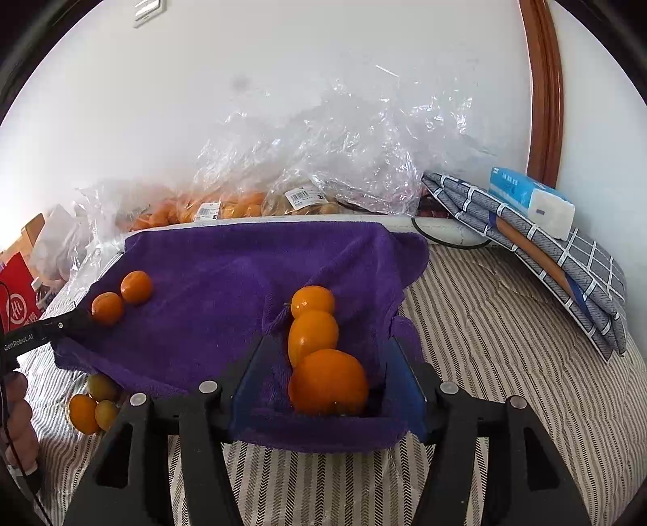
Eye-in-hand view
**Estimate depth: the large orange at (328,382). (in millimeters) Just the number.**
113

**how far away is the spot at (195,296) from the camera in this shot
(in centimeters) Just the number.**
22.4

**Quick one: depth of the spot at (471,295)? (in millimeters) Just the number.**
215

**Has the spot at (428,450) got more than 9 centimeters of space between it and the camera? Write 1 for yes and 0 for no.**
1

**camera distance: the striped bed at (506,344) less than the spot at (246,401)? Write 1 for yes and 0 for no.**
0

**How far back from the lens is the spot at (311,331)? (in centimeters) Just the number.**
14.9

